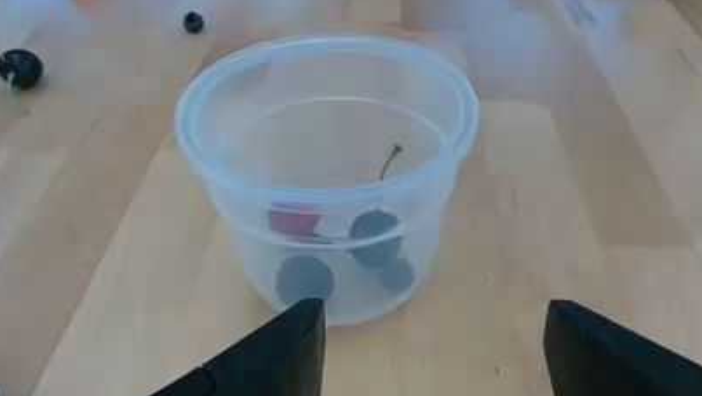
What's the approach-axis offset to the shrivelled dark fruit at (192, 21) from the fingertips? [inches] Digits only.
14.1
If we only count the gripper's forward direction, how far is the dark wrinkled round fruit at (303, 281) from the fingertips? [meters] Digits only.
0.087
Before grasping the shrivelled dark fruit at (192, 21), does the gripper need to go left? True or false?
True.
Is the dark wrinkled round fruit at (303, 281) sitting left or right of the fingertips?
left
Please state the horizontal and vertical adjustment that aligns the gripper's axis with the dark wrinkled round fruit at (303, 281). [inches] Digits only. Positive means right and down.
[-1.6, 1.2]
